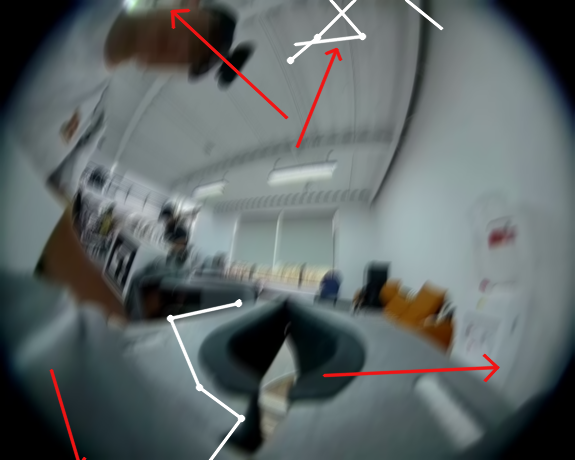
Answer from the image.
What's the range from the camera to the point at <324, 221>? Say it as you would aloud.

Three hundred eighty-nine centimetres.

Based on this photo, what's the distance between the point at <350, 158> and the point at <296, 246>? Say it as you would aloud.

Two hundred sixty-six centimetres.

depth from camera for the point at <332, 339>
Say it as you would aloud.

Six centimetres.

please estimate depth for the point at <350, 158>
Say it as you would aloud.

Two hundred twenty-eight centimetres.

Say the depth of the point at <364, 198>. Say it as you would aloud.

Three hundred fifty centimetres.

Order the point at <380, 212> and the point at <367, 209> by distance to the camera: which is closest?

The point at <380, 212>.

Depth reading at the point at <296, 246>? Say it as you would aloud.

Three hundred ninety-five centimetres.

